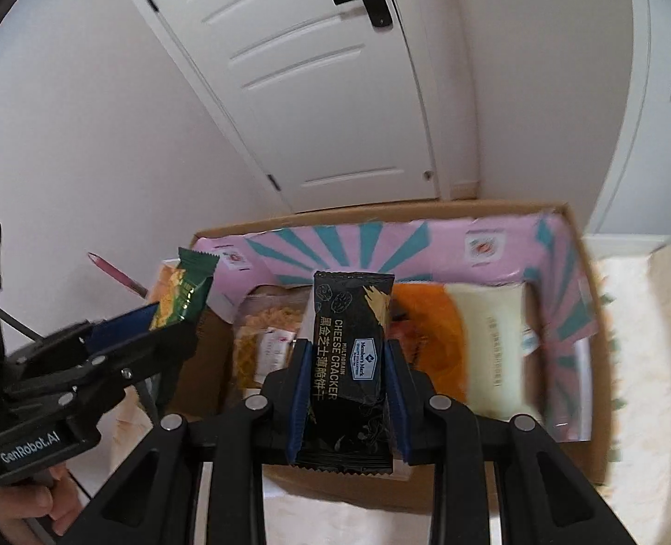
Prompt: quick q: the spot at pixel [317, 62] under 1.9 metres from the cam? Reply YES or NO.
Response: YES

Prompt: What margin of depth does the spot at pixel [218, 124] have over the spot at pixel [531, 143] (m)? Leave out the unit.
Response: 0.679

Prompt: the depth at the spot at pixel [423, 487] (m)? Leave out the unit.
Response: 0.101

